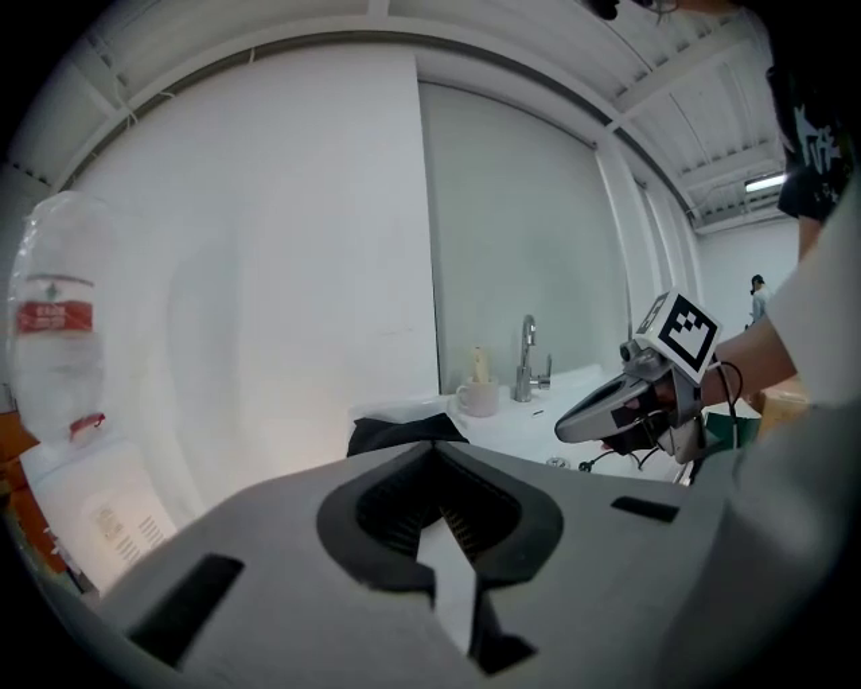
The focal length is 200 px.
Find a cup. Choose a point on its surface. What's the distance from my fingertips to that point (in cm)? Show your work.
Where the fingertips would meet: pixel (446, 436), depth ≈ 11.0 cm
Cup: pixel (476, 399), depth ≈ 50.3 cm
Forward = object depth − fingertip depth = 50.3 − 11.0 = 39.3 cm
Right of the fingertips ≈ 10.5 cm
Down from the fingertips ≈ 8.9 cm
Distance = √(forward² + right² + down²) = √(39.3² + 10.5² + 8.9²) = 41.6 cm
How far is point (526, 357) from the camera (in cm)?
56.9
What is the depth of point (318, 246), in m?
0.474
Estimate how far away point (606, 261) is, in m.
1.014
